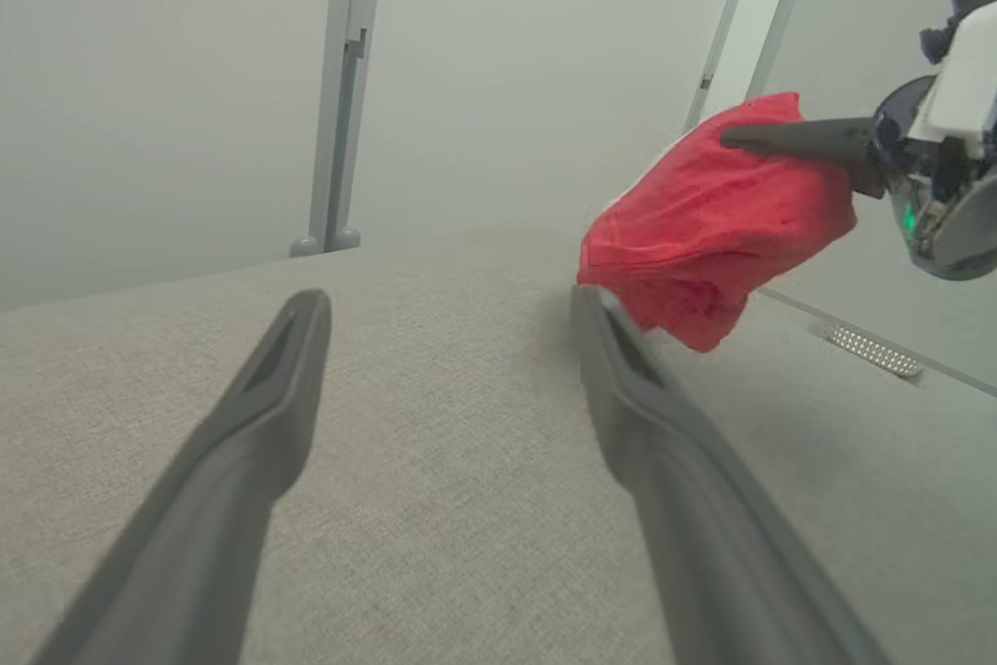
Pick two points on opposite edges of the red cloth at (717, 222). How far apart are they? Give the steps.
Real size ~ 8.9 cm
Opposite edges: (661, 157), (768, 280)
Size in pixels = sqrt((768 - 661)**2 + (280 - 157)**2) = 163 px
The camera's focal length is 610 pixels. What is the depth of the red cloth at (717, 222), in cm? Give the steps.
Depth = focal length * real size / size in pixels = 610 * 8.9 / 163 = 33.3 cm
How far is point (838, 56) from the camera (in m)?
1.143
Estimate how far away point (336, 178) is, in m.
0.790
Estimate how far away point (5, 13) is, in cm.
48.7
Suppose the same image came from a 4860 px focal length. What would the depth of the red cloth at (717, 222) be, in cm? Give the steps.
Depth = focal length * real size / size in pixels = 4860 * 8.9 / 163 = 265.4 cm
